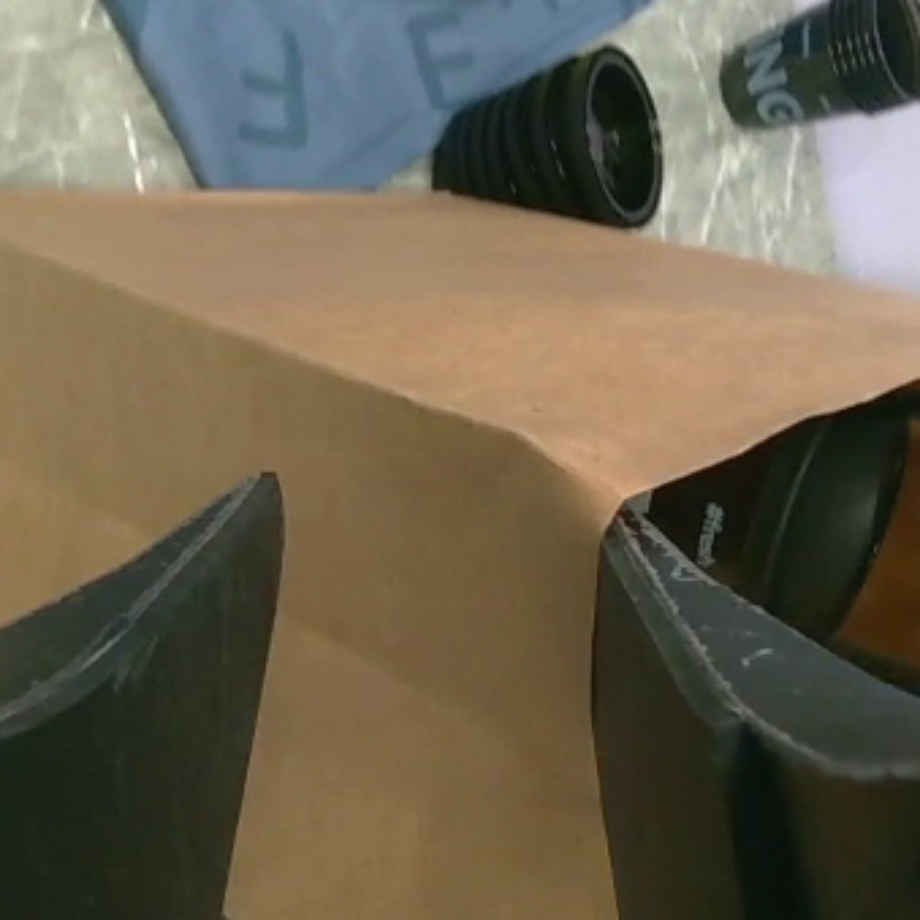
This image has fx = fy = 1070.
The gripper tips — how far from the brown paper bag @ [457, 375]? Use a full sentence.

From the end effector fingertips to the brown paper bag @ [457, 375] it is 28 millimetres.

